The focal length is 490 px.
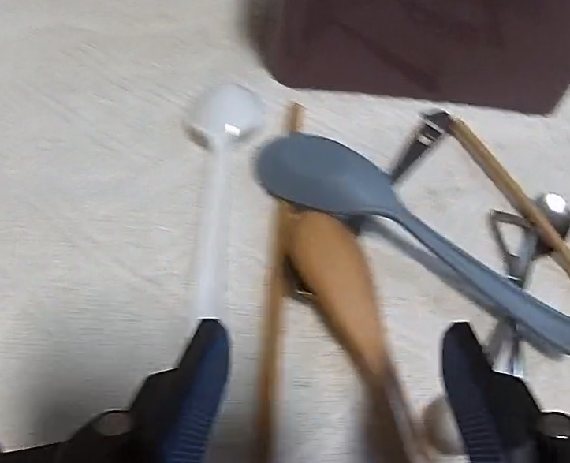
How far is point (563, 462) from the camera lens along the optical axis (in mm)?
64

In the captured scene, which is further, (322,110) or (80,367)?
(322,110)

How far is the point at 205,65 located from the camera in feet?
0.78

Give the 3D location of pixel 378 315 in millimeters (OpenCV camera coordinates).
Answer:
(32, 30, 166)

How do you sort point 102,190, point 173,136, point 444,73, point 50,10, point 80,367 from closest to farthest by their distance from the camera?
point 80,367
point 102,190
point 173,136
point 444,73
point 50,10

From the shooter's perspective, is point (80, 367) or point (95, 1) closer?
point (80, 367)

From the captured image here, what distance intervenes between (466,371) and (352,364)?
0.226 feet

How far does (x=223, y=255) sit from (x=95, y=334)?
56 mm

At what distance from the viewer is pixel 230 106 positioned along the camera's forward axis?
220 mm

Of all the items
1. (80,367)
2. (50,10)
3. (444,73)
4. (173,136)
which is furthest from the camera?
(50,10)

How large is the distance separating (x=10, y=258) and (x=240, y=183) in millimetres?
99

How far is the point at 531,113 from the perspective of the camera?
256 millimetres

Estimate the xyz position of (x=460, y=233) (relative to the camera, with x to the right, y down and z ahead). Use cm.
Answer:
(7.5, 0.1, 20.0)

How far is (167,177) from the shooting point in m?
0.20

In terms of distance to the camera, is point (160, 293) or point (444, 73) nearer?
point (160, 293)

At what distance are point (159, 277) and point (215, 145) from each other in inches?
2.65

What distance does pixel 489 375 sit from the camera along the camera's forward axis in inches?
3.64

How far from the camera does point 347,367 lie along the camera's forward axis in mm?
162

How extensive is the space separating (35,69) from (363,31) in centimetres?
17.1

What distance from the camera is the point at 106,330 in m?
0.16

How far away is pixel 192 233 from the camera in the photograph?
0.18 meters

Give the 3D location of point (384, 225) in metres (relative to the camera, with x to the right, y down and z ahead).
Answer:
(0.041, -0.002, 0.198)

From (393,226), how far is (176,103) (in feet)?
0.38
